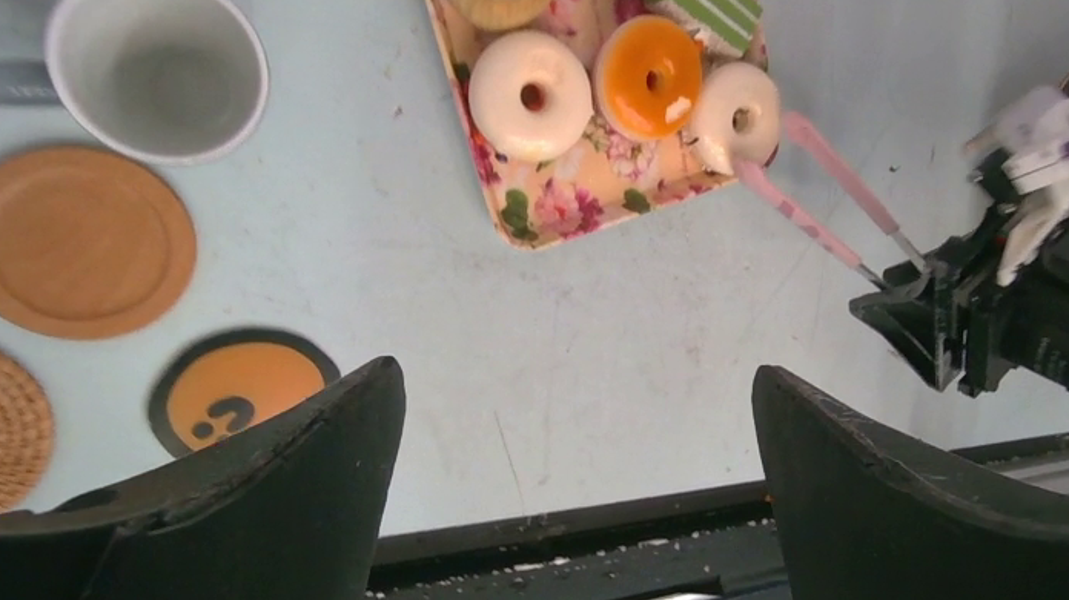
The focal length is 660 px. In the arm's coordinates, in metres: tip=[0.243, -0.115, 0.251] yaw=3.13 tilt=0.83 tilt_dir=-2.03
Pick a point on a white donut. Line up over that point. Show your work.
White donut: pixel (527, 68)
Going straight down, the gripper lands at: (389, 270)
Gap right in the image ≈ 0.070 m
Gap up in the image ≈ 0.108 m
Image right, in the arm's axes = (cos(yaw), sin(yaw)) = (cos(3.13), sin(3.13)) = (-1.000, 0.012)
Image up, in the arm's axes = (-sin(yaw), cos(yaw)) = (-0.012, -1.000)
Move = gap right × image right + gap up × image up = 0.070 × (-1.000, 0.012) + 0.108 × (-0.012, -1.000) = (-0.071, -0.107) m
New position = tip + move = (0.243, -0.115) + (-0.071, -0.107) = (0.172, -0.222) m
Distance to move = √((-0.071)² + (-0.107)²) = 0.128 m
Lined up before moving (within 0.02 m)? 0.128 ≥ 0.02, so no
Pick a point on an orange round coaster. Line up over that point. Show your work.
Orange round coaster: pixel (74, 229)
Going straight down, the gripper lands at: (389, 270)
Gap right in the image ≈ -0.141 m
Gap up in the image ≈ 0.025 m
Image right, in the arm's axes = (cos(yaw), sin(yaw)) = (cos(3.13), sin(3.13)) = (-1.000, 0.012)
Image up, in the arm's axes = (-sin(yaw), cos(yaw)) = (-0.012, -1.000)
Move = gap right × image right + gap up × image up = -0.141 × (-1.000, 0.012) + 0.025 × (-0.012, -1.000) = (0.141, -0.027) m
New position = tip + move = (0.243, -0.115) + (0.141, -0.027) = (0.384, -0.142) m
Distance to move = √(0.141² + (-0.027)²) = 0.144 m
Lined up before moving (within 0.02 m)? 0.144 ≥ 0.02, so no
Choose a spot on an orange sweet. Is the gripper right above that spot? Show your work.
Orange sweet: pixel (648, 60)
Going straight down, the gripper lands at: (389, 270)
Gap right in the image ≈ 0.142 m
Gap up in the image ≈ 0.118 m
Image right, in the arm's axes = (cos(yaw), sin(yaw)) = (cos(3.13), sin(3.13)) = (-1.000, 0.012)
Image up, in the arm's axes = (-sin(yaw), cos(yaw)) = (-0.012, -1.000)
Move = gap right × image right + gap up × image up = 0.142 × (-1.000, 0.012) + 0.118 × (-0.012, -1.000) = (-0.143, -0.116) m
New position = tip + move = (0.243, -0.115) + (-0.143, -0.116) = (0.100, -0.231) m
Distance to move = √((-0.143)² + (-0.116)²) = 0.184 m
Lined up (within 0.02 m)? 0.184 ≥ 0.02, so no
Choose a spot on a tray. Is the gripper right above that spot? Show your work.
Tray: pixel (613, 180)
Going straight down, the gripper lands at: (389, 270)
Gap right in the image ≈ 0.139 m
Gap up in the image ≈ 0.051 m
Image right, in the arm's axes = (cos(yaw), sin(yaw)) = (cos(3.13), sin(3.13)) = (-1.000, 0.012)
Image up, in the arm's axes = (-sin(yaw), cos(yaw)) = (-0.012, -1.000)
Move = gap right × image right + gap up × image up = 0.139 × (-1.000, 0.012) + 0.051 × (-0.012, -1.000) = (-0.140, -0.049) m
New position = tip + move = (0.243, -0.115) + (-0.140, -0.049) = (0.103, -0.164) m
Distance to move = √((-0.140)² + (-0.049)²) = 0.148 m
Lined up (within 0.02 m)? 0.148 ≥ 0.02, so no
